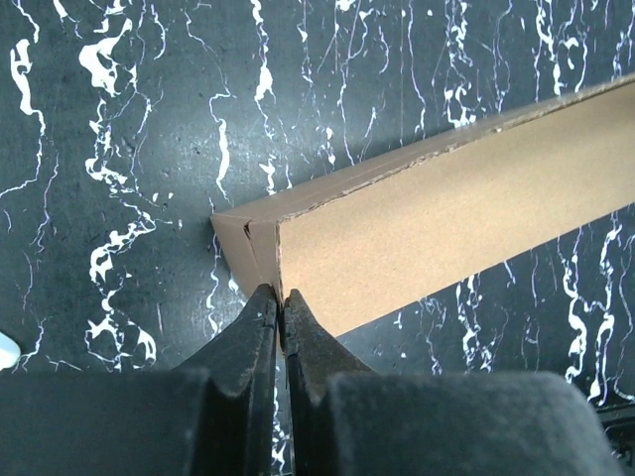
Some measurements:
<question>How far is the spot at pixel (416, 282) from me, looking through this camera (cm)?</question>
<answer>20.0 cm</answer>
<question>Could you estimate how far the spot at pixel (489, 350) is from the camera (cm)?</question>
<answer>44.8 cm</answer>
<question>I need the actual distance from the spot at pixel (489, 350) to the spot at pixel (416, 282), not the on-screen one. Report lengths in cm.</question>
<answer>29.6 cm</answer>
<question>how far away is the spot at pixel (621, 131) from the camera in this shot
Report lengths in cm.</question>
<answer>23.6 cm</answer>
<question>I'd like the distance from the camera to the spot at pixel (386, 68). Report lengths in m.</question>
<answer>0.385 m</answer>
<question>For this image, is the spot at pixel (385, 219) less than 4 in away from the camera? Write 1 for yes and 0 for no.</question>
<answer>0</answer>
